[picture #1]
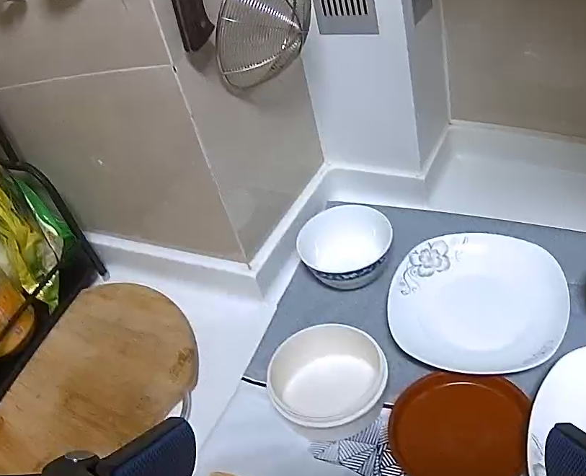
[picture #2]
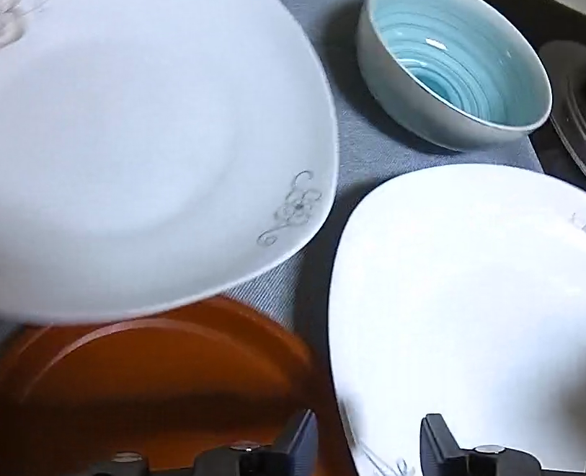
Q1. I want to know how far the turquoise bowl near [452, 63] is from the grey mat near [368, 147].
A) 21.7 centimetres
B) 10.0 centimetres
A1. B

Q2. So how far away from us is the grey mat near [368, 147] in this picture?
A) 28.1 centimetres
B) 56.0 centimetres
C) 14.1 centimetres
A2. A

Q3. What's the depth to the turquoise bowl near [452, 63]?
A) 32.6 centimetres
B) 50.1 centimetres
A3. A

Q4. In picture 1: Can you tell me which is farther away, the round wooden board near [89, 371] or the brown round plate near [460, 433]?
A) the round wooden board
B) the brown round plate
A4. A

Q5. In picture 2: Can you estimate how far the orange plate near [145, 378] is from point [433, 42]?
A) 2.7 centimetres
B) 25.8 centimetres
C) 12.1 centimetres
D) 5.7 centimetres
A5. B

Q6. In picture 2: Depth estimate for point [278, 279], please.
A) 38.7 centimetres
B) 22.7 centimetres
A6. B

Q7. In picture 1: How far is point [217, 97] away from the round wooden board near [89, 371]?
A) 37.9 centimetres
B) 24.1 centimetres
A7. A

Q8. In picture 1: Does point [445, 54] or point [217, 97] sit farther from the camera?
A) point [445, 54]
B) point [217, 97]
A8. A

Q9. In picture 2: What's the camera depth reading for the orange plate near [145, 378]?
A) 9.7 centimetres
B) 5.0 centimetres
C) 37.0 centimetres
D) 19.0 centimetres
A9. D

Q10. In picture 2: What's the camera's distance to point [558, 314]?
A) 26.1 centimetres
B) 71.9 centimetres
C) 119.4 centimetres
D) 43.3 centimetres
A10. A

